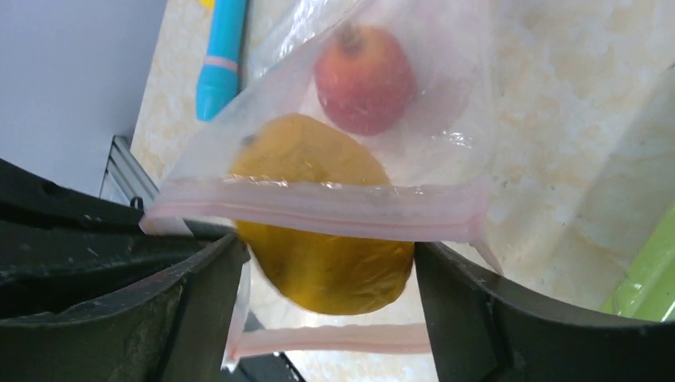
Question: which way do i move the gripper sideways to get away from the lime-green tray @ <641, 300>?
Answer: left

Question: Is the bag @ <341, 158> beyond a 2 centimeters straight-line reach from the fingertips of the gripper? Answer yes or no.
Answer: Yes.

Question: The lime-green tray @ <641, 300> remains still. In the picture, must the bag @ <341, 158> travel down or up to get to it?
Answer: down

